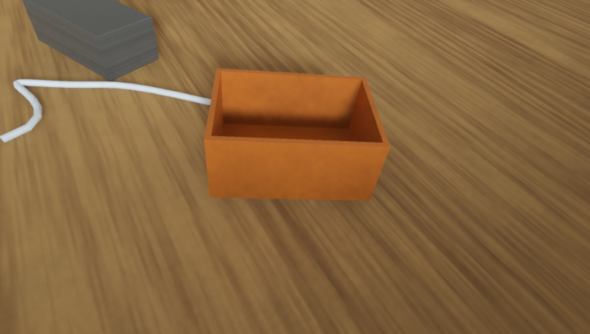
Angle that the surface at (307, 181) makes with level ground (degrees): 90°
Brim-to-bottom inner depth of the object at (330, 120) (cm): 4.8 centimeters
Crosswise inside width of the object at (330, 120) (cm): 7.1 centimeters
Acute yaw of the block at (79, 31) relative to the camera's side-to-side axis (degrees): 34°
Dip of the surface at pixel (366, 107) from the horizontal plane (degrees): 90°
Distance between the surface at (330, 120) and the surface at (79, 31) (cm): 22.2 centimeters
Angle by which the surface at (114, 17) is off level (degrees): 0°
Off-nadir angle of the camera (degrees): 45°
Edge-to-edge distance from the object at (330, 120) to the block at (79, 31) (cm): 11.0 centimeters
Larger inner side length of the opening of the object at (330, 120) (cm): 10.4 centimeters
